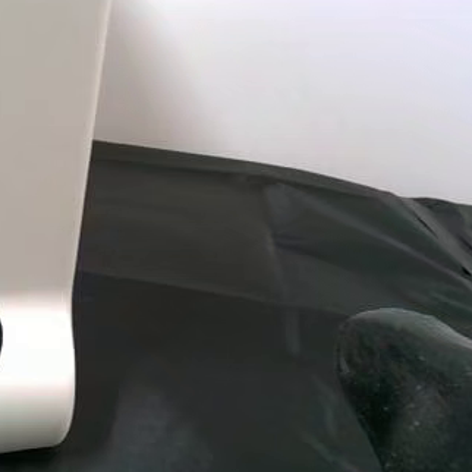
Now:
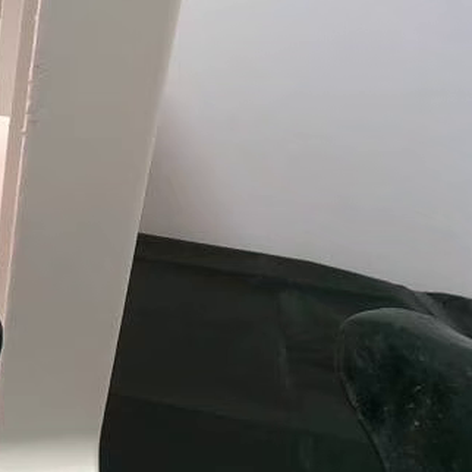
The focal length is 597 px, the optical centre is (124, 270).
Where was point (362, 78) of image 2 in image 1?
out of view
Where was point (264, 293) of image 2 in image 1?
[249, 195]
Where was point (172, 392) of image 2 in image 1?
[154, 280]
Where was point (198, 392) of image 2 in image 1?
[181, 280]
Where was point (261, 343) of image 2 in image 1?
[246, 239]
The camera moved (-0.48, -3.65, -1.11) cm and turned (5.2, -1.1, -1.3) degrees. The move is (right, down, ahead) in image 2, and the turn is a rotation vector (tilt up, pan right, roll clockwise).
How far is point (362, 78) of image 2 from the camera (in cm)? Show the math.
In image 1: out of view, so can't triangulate
Depth ≈ 56.2 cm
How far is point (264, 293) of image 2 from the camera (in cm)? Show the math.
In image 1: (249, 195)
Lens distortion: small
Without the rotation = (249, 195) rotated by (-5.2, 1.1, 1.3) degrees = (261, 252)
Disparity in y = 252 − 293 = -41 px
Pixels from centre = 252 − 270 = -18 px
Depth = (focal length × move down − pixels from centre × move ahead) / disparity = (597 × (-3.65) − (-18) × (-1.11)) / (-41) = (-2179.05 − 19.98) / (-41) = -2199.03 / (-41) = 53.6 cm
